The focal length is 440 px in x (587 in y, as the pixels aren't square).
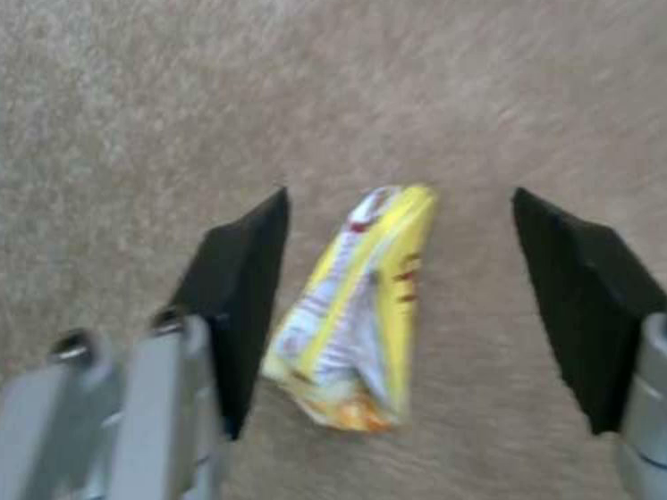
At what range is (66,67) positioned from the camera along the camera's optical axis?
331mm

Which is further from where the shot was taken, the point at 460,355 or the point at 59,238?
the point at 59,238

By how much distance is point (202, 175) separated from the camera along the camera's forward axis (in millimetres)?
270

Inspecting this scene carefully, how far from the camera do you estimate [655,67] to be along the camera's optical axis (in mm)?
241

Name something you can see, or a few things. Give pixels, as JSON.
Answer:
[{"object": "crumpled yellow wrapper", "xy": [355, 312]}]

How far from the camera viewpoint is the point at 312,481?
0.667 ft

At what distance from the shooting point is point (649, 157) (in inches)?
8.79

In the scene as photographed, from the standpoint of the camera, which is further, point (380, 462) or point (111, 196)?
point (111, 196)

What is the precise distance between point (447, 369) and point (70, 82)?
11.87 inches

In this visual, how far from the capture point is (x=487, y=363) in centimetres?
20.3

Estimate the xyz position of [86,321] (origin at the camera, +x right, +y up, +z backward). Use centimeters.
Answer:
(-13.5, -2.9, -25.1)

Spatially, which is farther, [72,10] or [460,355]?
[72,10]

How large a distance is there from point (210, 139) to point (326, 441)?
0.517 feet

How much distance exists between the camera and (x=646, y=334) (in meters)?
0.074

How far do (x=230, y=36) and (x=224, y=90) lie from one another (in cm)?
3.9

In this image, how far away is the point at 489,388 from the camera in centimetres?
20.0

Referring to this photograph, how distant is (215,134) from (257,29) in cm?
7.1

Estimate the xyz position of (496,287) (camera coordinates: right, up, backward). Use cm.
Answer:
(8.3, -1.4, -21.3)
